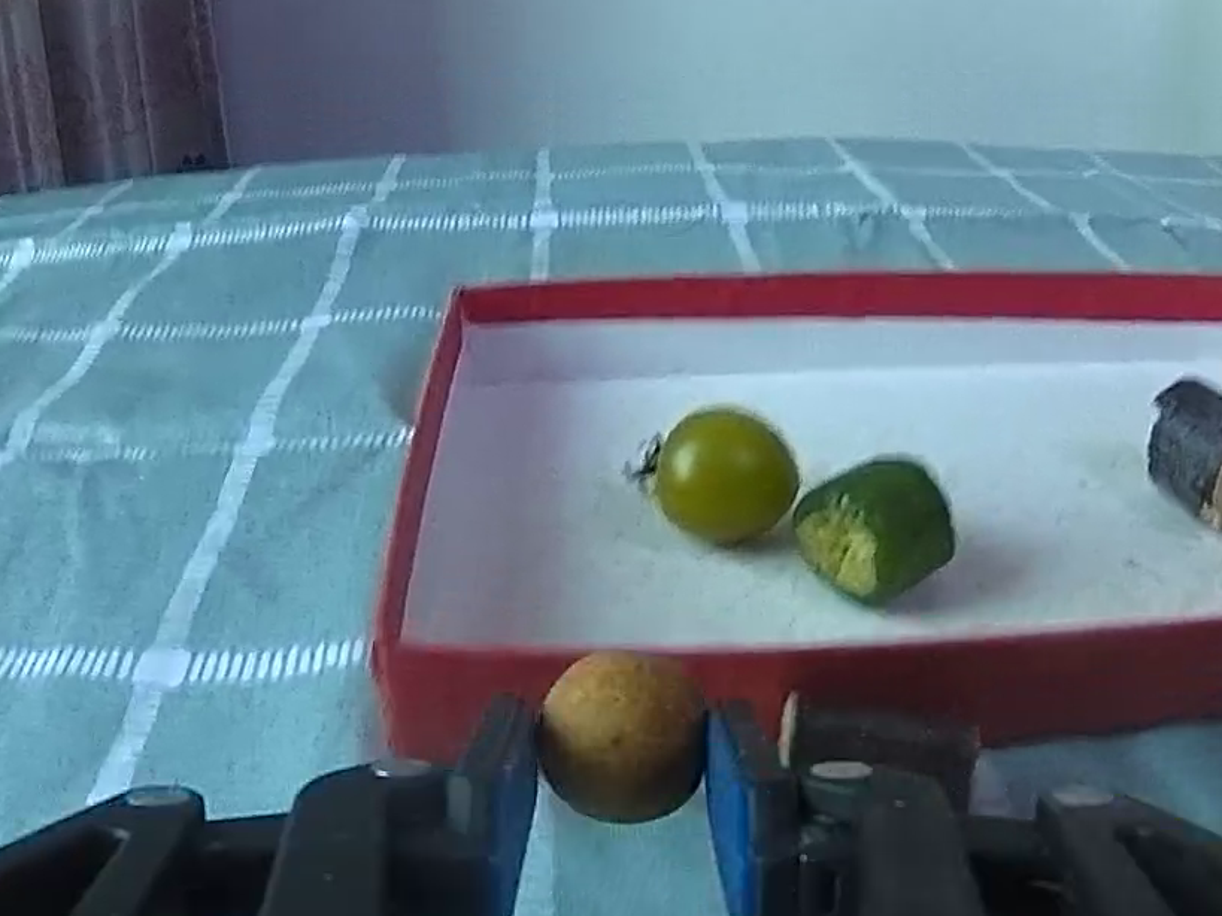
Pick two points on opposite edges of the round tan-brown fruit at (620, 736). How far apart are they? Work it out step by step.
True span: about 2.3 cm
Edge pixels: (612, 823), (628, 652)
Span in pixels = sqrt((628 - 612)^2 + (823 - 652)^2) = 172 px
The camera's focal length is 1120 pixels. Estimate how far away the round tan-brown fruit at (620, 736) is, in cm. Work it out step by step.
Distance from the camera = focal length * true span / span in pixels = 1120 * 2.3 / 172 = 15.0 cm
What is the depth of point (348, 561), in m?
0.285
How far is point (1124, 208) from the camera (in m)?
0.574
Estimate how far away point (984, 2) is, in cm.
108.7
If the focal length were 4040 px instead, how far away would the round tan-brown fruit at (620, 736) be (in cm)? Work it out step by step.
Distance from the camera = focal length * true span / span in pixels = 4040 * 2.3 / 172 = 54.0 cm
